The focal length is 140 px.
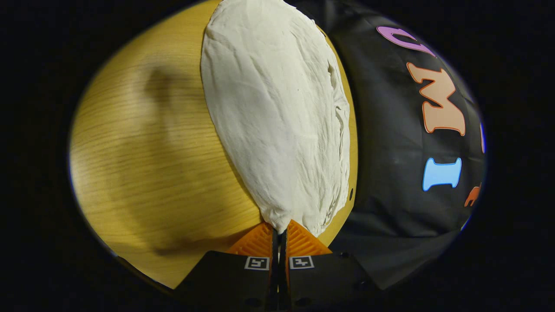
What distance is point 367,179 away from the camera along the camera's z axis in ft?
1.833

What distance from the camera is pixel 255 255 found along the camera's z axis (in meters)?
0.070

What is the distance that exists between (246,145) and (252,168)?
0.79 inches

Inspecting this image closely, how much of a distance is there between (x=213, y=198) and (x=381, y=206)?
0.743m

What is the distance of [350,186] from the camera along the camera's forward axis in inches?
18.49

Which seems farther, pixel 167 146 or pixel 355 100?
pixel 355 100

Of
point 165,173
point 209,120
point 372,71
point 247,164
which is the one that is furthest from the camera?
point 372,71

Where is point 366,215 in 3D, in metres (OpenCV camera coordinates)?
(0.473, 0.343, 0.581)

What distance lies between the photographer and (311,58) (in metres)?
0.157

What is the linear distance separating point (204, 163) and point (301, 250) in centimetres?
9.4

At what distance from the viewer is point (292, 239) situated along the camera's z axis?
93 millimetres

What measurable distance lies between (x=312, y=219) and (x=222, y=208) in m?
0.136

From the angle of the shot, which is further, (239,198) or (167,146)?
(239,198)

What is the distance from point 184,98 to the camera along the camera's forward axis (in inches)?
2.57

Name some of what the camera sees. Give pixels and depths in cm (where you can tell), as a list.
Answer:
- wall [390, 151]: 45.2 cm
- trousers [277, 112]
- wooden table [151, 164]

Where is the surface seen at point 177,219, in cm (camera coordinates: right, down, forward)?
(-6.5, 4.4, 6.4)

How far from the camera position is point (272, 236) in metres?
0.097

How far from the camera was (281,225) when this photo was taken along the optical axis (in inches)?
4.33
